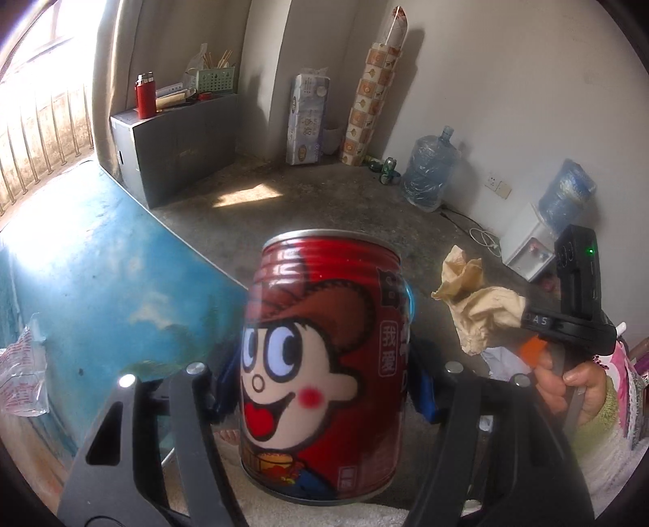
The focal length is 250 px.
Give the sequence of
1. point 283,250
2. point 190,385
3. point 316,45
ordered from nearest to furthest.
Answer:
point 190,385 < point 283,250 < point 316,45

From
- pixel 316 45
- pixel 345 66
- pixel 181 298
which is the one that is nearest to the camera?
pixel 181 298

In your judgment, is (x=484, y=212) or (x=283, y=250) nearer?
(x=283, y=250)

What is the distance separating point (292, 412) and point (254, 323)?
3.3cm

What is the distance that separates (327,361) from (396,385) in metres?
0.028

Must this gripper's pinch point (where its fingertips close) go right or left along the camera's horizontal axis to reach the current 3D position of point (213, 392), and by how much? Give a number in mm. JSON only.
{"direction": "left", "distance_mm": 37}

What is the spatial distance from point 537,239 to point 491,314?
1313 millimetres

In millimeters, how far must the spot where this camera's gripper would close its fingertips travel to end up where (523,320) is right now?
154

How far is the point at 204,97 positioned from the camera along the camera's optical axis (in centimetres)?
82.7

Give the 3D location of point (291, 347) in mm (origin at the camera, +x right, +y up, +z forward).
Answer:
(-11, -27, 72)

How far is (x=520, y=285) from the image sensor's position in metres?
1.085

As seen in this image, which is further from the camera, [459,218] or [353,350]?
[459,218]

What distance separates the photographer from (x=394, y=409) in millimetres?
72

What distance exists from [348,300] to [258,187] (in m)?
1.150

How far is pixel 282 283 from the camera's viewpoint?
0.266 feet

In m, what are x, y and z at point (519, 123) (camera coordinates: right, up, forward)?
(1.062, 0.737, 0.908)

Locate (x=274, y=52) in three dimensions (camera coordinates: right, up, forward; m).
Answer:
(-0.242, 0.960, 0.850)

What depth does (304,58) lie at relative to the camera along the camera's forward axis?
3.141 feet

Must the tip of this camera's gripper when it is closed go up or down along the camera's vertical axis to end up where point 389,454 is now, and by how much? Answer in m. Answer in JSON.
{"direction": "down", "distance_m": 0.034}

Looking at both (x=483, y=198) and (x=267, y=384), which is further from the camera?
(x=483, y=198)

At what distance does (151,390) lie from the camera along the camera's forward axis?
0.061 m

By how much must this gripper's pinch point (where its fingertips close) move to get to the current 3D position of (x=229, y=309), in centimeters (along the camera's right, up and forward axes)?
(-9.0, -1.3, 8.6)

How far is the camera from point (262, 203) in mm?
1047

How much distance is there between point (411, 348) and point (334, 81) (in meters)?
1.664

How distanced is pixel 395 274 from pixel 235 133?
4.244 ft

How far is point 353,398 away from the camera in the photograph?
0.218 ft

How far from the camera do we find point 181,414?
5.0 cm
